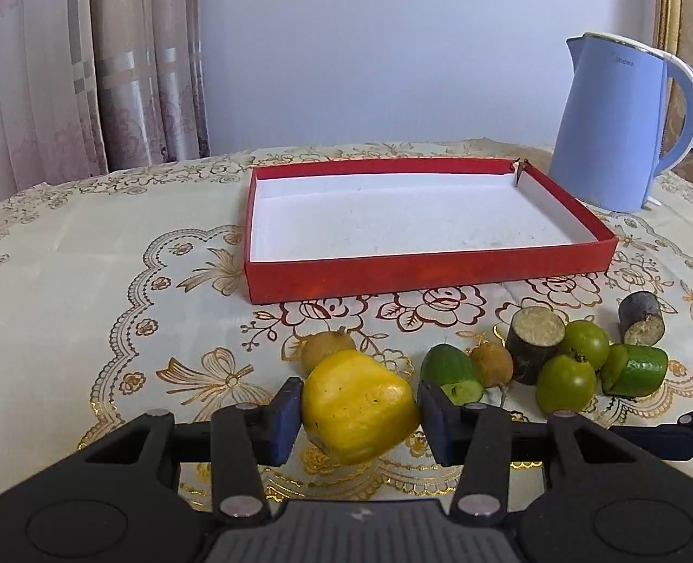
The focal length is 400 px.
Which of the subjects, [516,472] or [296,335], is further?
[296,335]

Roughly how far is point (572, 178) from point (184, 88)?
37.76 inches

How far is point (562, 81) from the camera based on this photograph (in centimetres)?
88.7

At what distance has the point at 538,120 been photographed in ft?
3.22

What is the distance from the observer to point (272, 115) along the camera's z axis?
3.780ft

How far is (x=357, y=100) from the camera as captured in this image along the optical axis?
1077 mm

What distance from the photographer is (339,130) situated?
3.742 ft

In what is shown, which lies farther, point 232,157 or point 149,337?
point 232,157

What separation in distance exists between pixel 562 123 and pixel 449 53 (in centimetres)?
61.2

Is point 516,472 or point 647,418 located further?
point 647,418

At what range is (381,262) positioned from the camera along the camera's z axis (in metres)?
0.27

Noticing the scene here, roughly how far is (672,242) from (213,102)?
1.25 m

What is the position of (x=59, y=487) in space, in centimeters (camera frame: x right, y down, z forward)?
(-5.5, 3.9, 5.5)

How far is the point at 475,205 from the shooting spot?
407 millimetres

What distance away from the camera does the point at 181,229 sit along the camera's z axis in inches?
14.48

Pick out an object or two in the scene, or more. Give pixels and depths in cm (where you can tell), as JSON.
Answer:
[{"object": "curtain", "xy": [94, 49], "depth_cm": 61.4}, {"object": "shallow box", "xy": [419, 276], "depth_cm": 28.2}, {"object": "small brown fruit", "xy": [321, 349]}, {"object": "table", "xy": [67, 276], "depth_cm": 30.5}, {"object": "pale blue kettle", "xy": [619, 125], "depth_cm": 39.4}]

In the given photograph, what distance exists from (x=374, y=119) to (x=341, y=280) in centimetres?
95.3

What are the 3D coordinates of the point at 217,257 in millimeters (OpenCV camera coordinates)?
(-108, -20, 327)
